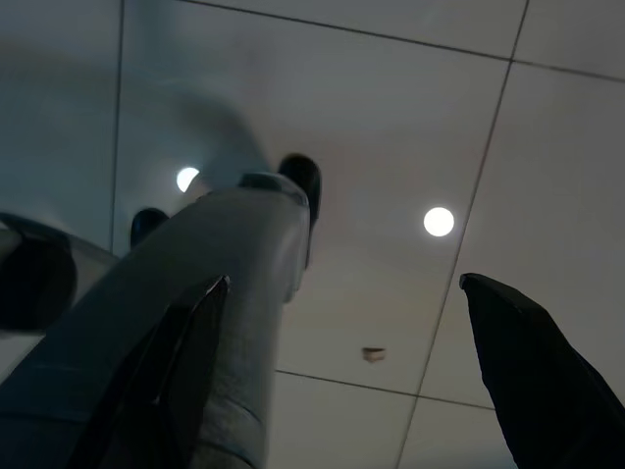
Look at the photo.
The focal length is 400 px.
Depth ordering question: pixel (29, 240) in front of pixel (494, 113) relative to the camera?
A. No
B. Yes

B

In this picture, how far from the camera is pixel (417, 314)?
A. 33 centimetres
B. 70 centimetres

B

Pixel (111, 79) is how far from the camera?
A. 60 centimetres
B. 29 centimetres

A

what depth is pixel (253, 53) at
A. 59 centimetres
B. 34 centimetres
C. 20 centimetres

A

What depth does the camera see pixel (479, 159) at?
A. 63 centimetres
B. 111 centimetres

A

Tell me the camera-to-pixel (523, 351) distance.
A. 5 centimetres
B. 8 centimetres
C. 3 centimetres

B

